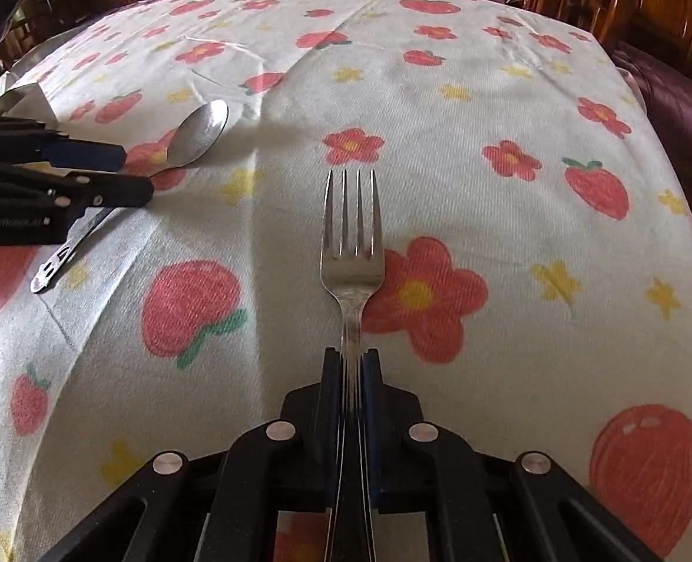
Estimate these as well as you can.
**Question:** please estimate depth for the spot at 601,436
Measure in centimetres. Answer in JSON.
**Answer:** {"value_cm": 10.9}

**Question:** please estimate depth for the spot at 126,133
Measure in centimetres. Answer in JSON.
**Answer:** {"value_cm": 22.4}

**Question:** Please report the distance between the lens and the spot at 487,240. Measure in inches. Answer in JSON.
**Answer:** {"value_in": 6.3}

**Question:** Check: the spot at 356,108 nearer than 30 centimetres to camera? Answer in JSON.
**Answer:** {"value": true}

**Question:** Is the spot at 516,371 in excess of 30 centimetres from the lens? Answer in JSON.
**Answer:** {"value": false}

